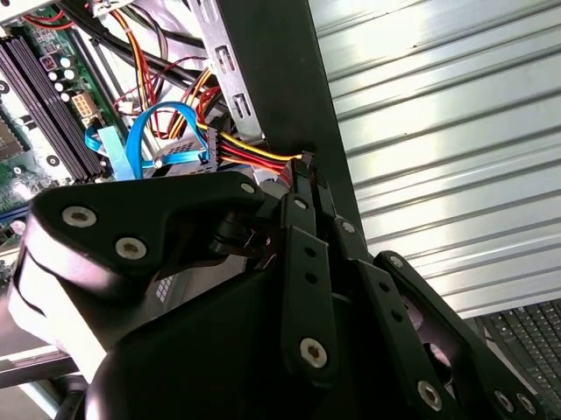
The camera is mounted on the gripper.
**Question:** Could you estimate how far the surface at [313, 189] is from the camera?
**Answer:** 14.8 cm

**Question:** Of the surface at [469, 152] and the surface at [381, 303], which sits deeper in the scene?
**Answer:** the surface at [469, 152]

**Question:** Figure out whether the surface at [330, 202] or the surface at [261, 318] is nearer the camera.
**Answer:** the surface at [261, 318]

**Question:** camera to the surface at [133, 188] distance pls
**Answer:** 8.7 cm

